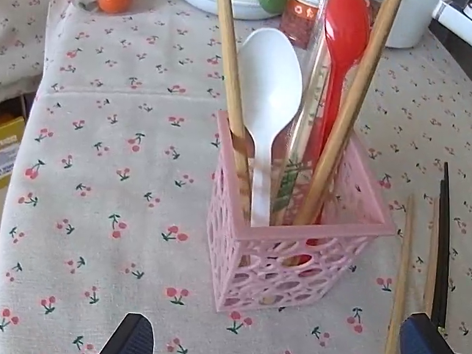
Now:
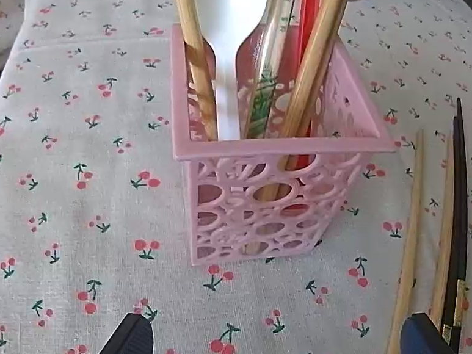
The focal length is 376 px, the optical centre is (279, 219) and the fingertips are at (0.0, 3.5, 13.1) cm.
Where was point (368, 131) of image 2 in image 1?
[375, 217]
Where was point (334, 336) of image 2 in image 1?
out of view
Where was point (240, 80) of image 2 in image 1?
[273, 163]
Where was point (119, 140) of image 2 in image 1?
[149, 195]
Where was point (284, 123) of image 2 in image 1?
[304, 199]
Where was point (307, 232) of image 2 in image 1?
[316, 288]
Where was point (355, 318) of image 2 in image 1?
out of view
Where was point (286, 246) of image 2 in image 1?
[297, 299]
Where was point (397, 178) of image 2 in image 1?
[390, 240]
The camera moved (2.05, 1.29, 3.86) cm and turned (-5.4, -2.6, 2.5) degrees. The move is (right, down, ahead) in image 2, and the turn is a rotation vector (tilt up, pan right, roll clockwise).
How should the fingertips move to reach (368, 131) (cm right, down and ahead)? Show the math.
Same point in image 1: (375, 217)
Lens distortion: small
Without the rotation = (375, 217) rotated by (5.4, 2.6, -2.5) degrees = (393, 177)
Disparity in y = 177 - 131 = 46 px
Pixels from centre = 177 - 219 = -42 px
Depth = (focal length * move down - pixels from centre * move ahead) / disparity = (376 * 1.29 - (-42) * 3.86) / 46 = (485.04 - (-162.12)) / 46 = 647.16 / 46 = 14.1 cm
Right of the camera: about 3.5 cm
Down from the camera: about -3.4 cm
From the fingertips = (right, down, depth) - fingertips = (3.5, -3.4, 14.1) - (0.0, 3.5, 13.1) = (3.5, -6.9, 1.0) cm
Would closing now pinch that exact spot? no
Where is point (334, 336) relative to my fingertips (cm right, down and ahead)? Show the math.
Same point in image 1: out of view, so can't triangulate
Depth: about 19.3 cm
Right of the camera: about 3.0 cm
Down from the camera: about 6.3 cm
From the fingertips = (right, down, depth) - fingertips = (3.0, 6.3, 19.3) - (0.0, 3.5, 13.1) = (3.0, 2.8, 6.2) cm
Would closing now pinch that exact spot? no
